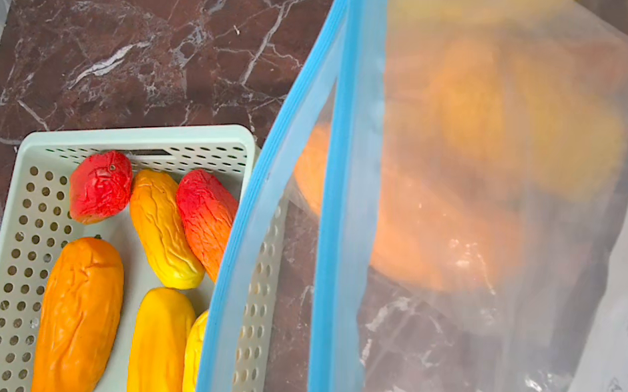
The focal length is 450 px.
How far is the spot at (266,321) from where the picture was taken (cm)? A rough figure will do.
35 cm
Given 100 cm, is the spot at (147,13) nearer the camera than that? Answer yes or no.
yes
Checking: how far is the spot at (66,225) from my camera right now (cm)? A rough figure will do.
44 cm
Judge whether the spot at (275,76) lies more than 20 cm away from the camera. Answer yes or no.
yes
